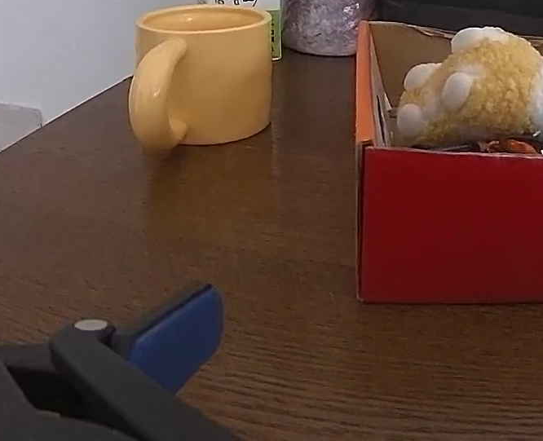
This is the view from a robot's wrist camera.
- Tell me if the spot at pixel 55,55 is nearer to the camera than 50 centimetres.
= nope
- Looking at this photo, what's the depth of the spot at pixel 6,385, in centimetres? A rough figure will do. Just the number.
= 8
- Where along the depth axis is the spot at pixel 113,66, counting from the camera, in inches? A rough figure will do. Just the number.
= 32
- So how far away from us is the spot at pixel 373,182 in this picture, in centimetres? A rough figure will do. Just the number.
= 22
